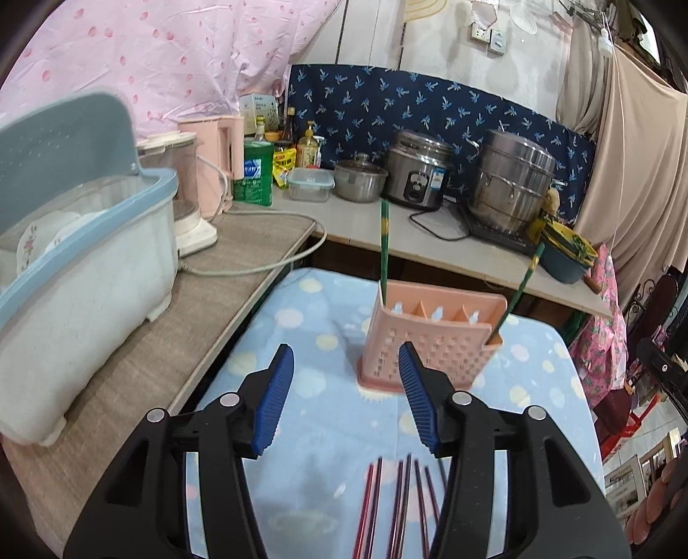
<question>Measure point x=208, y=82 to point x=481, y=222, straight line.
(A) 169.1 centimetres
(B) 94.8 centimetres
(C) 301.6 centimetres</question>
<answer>B</answer>
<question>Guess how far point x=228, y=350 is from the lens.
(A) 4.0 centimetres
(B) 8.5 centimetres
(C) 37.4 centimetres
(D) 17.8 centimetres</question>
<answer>C</answer>
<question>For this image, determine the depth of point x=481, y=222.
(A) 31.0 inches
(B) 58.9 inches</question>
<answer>A</answer>
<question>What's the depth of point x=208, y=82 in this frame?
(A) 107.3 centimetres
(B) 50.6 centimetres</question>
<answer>B</answer>
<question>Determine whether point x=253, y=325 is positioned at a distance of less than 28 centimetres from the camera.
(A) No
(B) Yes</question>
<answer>A</answer>
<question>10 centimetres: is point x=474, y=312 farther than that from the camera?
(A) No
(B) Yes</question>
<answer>B</answer>
